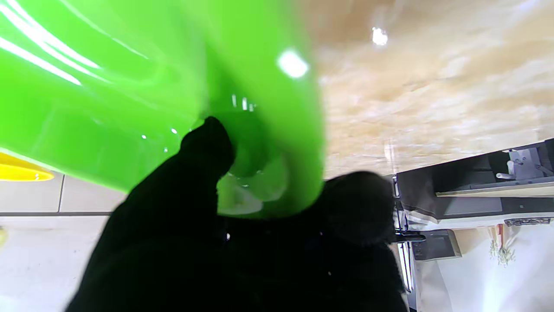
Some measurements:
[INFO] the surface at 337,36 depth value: 125 millimeters
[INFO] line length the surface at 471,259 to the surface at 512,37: 1735 millimeters
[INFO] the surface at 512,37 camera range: 123 millimeters
